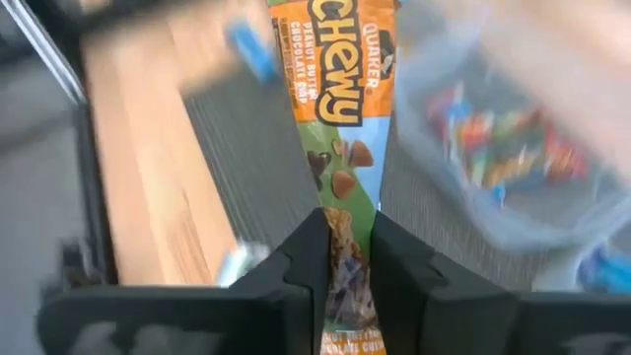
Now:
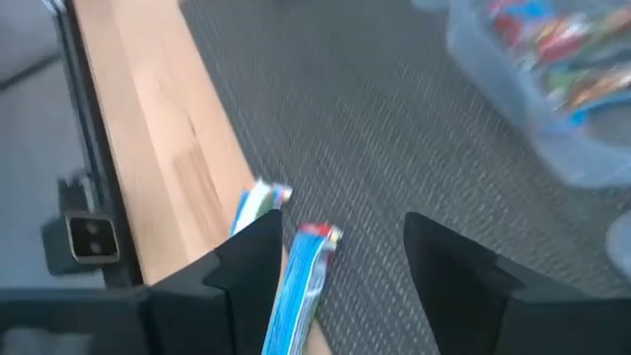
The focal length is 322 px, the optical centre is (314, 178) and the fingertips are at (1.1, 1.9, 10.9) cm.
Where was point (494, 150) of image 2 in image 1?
[439, 220]
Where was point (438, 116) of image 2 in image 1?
[394, 194]
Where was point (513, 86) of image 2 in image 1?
[447, 173]
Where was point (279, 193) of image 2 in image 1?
[257, 255]
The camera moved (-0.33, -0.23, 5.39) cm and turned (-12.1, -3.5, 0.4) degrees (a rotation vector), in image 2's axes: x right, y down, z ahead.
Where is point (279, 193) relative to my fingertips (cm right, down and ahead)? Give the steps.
Same point in image 1: (257, 255)
Lens distortion: small
With the camera's turn undone = (257, 255) rotated by (12.1, 3.5, -0.4) degrees = (279, 186)
Parallax in y = 186 - 193 = -7 px, too small to triangulate
Depth by eye: about 27.7 cm
Right of the camera = (x - centre x) * depth / focal length = (279 - 314) * 27.7 / 322 = -3.0 cm
Down from the camera = (y - centre y) * depth / focal length = (193 - 178) * 27.7 / 322 = 1.3 cm
Offset = (right, down, depth) - fingertips = (-3.0, 1.3, 27.7) - (1.1, 1.9, 10.9) = (-4.1, -0.6, 16.8) cm
Would the fingertips close on that exact spot? no
